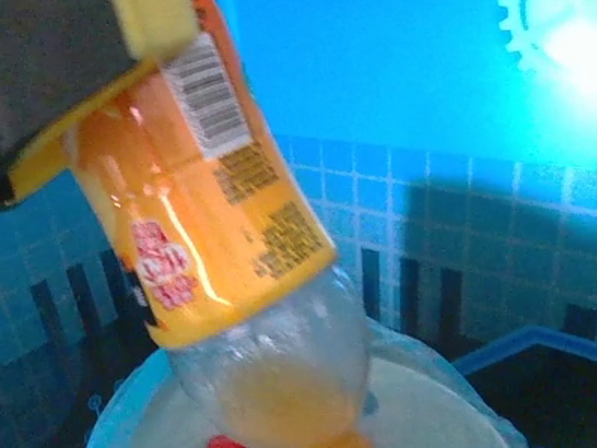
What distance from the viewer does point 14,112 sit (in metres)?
0.12

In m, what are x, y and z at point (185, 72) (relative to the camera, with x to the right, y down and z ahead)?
(-0.031, -0.041, 0.165)

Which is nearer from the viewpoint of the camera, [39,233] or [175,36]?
[175,36]

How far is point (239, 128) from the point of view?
0.18m

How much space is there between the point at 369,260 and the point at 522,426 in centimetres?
21.2

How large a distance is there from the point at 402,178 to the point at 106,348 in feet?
1.26

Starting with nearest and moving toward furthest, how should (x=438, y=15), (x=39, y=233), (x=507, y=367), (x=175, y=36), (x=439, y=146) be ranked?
(x=175, y=36) → (x=438, y=15) → (x=439, y=146) → (x=507, y=367) → (x=39, y=233)

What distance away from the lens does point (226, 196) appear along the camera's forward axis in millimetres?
167

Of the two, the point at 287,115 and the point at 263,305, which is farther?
the point at 287,115

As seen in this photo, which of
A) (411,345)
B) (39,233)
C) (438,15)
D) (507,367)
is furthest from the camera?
(39,233)

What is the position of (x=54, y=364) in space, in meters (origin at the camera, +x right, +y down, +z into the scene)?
(-0.265, 0.152, 0.611)

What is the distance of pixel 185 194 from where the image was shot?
6.48 inches

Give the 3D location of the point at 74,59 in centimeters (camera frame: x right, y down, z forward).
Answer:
(-5.0, -3.7, 13.2)

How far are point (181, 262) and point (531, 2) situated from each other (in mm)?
359

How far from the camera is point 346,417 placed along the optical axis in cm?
18.3

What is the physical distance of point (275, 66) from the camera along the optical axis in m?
0.58

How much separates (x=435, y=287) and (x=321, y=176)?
156 millimetres

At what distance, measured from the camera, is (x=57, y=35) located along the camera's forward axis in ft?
0.43

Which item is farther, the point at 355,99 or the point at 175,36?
the point at 355,99

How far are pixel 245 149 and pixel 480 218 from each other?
0.37 meters

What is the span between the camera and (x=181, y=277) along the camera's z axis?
166 millimetres

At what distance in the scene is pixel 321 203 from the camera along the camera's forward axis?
612 mm

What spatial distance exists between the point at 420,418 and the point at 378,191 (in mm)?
230
